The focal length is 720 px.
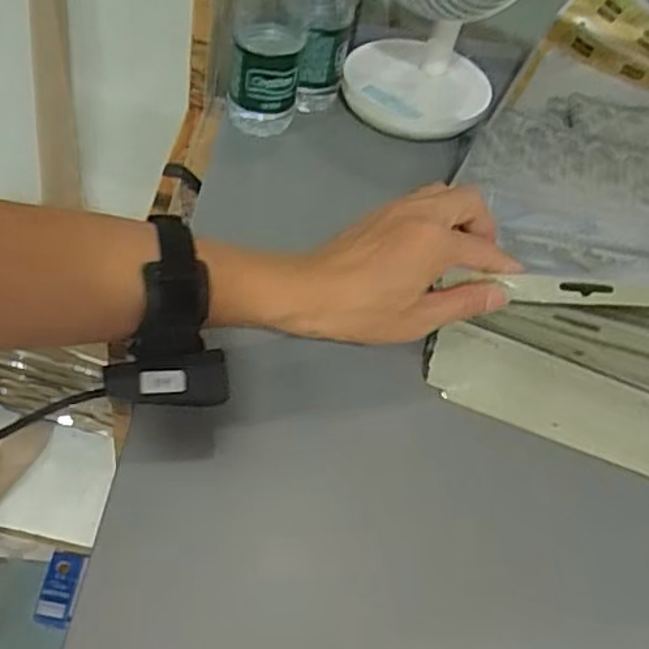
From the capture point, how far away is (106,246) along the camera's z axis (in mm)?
364

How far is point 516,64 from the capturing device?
2.465 ft

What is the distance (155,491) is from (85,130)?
1.515 feet

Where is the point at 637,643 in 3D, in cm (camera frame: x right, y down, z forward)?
(17.8, 18.4, 44.0)

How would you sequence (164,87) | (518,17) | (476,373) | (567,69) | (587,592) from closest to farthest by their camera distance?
(587,592) → (476,373) → (164,87) → (567,69) → (518,17)

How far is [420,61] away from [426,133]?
9.0 centimetres

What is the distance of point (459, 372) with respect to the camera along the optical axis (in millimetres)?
502

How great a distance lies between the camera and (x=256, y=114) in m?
0.62

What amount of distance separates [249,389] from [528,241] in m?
0.23

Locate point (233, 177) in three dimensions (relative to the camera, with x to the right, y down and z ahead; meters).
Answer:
(-0.083, -0.133, 0.654)

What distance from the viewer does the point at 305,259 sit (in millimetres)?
433

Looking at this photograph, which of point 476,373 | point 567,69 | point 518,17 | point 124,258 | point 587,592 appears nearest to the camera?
point 124,258

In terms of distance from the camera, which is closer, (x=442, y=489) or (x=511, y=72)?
(x=442, y=489)

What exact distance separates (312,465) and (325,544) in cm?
4.7

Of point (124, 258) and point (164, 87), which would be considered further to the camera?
point (164, 87)

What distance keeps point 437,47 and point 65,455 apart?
59.2 cm

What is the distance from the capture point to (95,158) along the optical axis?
0.73 meters

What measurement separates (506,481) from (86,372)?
1.588 ft

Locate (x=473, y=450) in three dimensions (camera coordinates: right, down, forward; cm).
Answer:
(9.1, 7.9, 46.6)

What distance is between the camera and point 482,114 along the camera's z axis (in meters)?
0.67

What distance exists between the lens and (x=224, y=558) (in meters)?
0.40

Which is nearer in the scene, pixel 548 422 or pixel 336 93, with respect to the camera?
pixel 548 422

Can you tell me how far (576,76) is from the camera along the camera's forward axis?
0.73 meters
